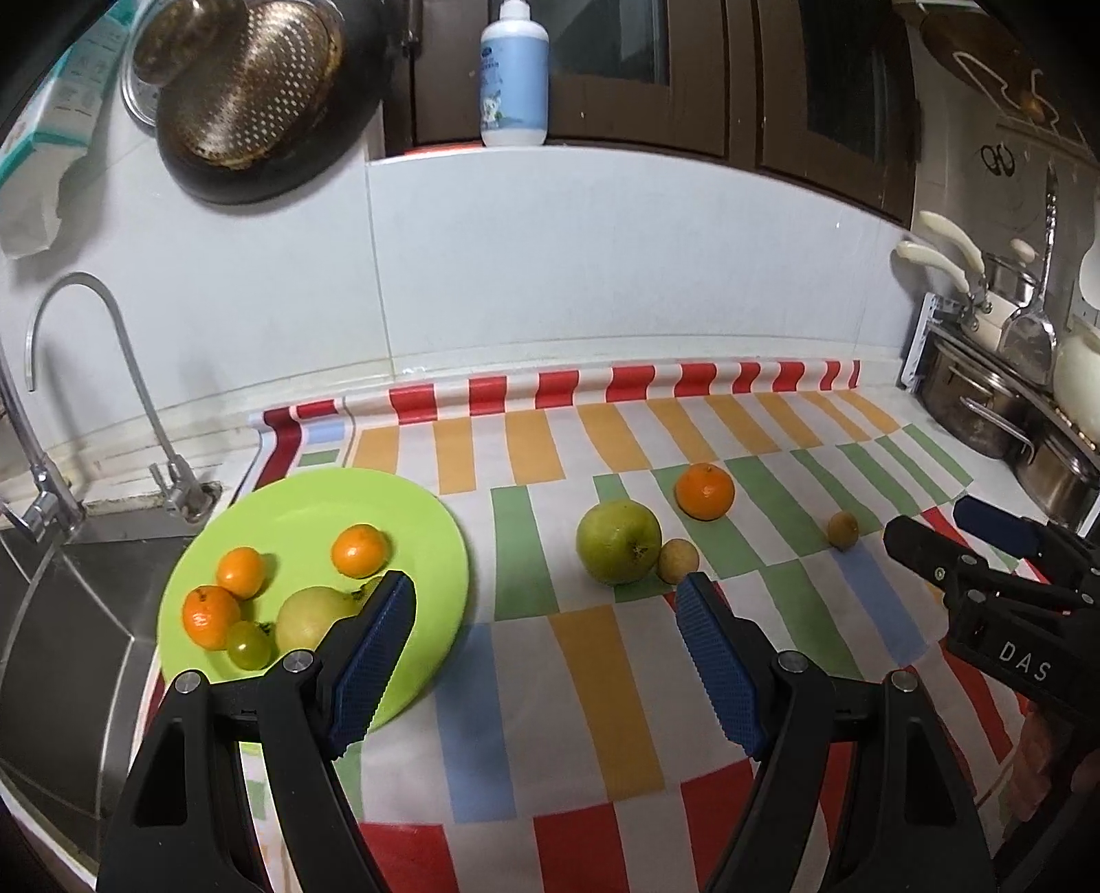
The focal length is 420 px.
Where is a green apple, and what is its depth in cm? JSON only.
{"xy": [617, 534], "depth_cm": 22.0}
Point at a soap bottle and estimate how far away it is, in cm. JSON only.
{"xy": [524, 112], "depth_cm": 26.2}
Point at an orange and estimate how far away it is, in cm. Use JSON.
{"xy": [705, 488], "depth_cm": 27.1}
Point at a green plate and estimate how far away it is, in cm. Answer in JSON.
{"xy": [292, 519], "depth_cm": 27.2}
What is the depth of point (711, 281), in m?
0.376
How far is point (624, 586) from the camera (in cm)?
24.1
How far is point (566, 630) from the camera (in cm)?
21.8
